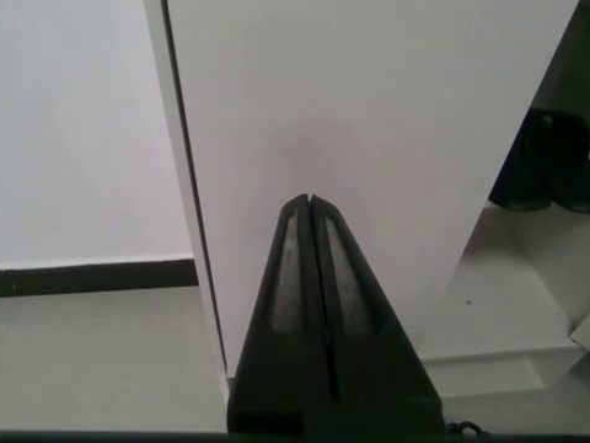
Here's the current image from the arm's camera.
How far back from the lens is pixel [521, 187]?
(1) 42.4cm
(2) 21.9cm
1
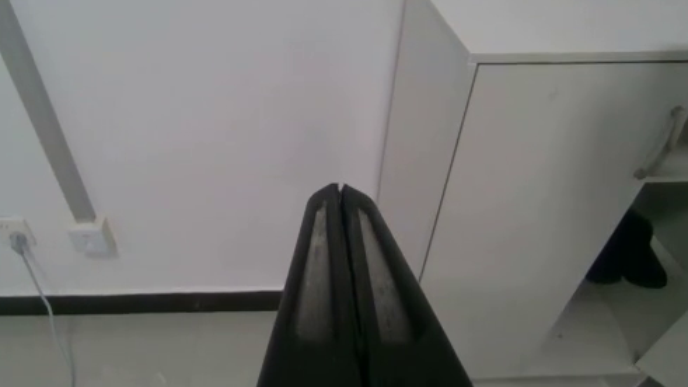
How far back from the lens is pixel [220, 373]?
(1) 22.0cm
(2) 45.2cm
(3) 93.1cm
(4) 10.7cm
3
